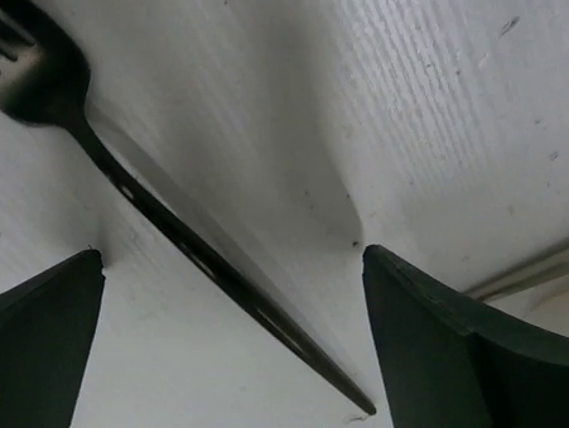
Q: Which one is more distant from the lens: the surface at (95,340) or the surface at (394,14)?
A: the surface at (95,340)
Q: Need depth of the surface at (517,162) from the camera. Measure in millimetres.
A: 150 millimeters
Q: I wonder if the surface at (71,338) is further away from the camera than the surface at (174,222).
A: no
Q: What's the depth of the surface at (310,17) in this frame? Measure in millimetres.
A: 120 millimeters
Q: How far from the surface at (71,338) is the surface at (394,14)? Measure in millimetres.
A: 112 millimeters
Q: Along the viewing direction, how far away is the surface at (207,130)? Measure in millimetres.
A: 132 millimeters
